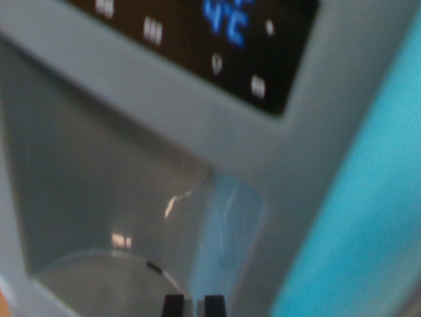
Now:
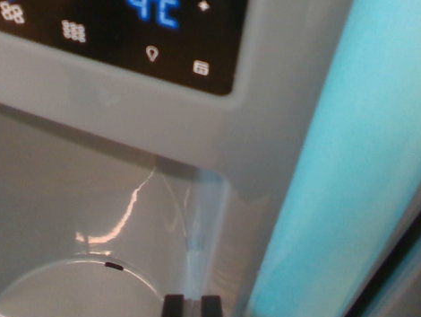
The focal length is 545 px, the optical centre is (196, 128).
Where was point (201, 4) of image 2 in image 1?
moved
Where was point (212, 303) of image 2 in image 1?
on the gripper
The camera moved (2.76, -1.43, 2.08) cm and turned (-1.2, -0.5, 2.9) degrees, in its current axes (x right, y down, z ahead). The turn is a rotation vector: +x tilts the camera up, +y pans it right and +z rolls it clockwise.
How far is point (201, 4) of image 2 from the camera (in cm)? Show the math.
Same point in image 1: it moved, so can't triangulate
Depth by eye ≈ 11.2 cm
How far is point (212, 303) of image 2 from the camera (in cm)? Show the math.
Same point in image 1: it moves with the camera, so can't triangulate
Depth by eye ≈ 14.0 cm
